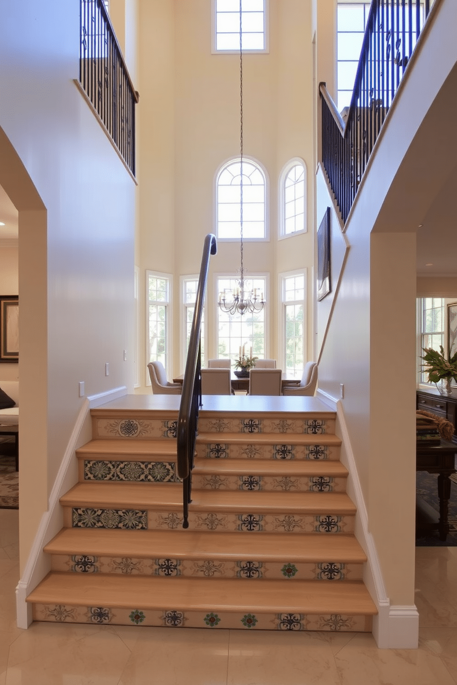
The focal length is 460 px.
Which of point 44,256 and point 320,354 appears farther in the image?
point 320,354

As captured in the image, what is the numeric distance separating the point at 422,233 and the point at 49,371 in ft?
12.2

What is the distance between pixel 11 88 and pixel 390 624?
121 inches

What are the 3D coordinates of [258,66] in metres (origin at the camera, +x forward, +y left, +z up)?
(9.77, -0.63, 5.82)

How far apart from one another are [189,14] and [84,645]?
11.5 metres

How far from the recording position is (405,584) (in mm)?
2338

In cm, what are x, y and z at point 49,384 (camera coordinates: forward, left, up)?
(259, 100, -24)

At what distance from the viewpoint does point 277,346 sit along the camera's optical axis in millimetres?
9586

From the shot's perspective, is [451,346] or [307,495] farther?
[451,346]

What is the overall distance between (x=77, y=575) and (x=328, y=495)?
61.2 inches

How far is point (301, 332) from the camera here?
9.16m

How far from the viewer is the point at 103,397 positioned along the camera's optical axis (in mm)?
3652

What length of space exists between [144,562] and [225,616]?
1.74ft

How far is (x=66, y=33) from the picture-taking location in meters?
2.85

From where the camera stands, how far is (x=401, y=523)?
94.9 inches

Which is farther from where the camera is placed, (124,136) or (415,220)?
(124,136)

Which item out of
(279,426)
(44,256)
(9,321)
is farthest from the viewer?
(9,321)

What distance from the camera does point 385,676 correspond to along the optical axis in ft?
6.66

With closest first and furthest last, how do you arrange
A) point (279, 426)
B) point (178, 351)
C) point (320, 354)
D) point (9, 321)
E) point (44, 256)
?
point (44, 256) → point (279, 426) → point (320, 354) → point (9, 321) → point (178, 351)

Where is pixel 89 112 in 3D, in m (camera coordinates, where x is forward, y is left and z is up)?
(3.33, 1.00, 1.66)

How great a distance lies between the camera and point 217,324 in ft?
32.0

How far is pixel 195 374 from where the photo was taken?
2.93 metres

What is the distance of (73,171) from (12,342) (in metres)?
4.75
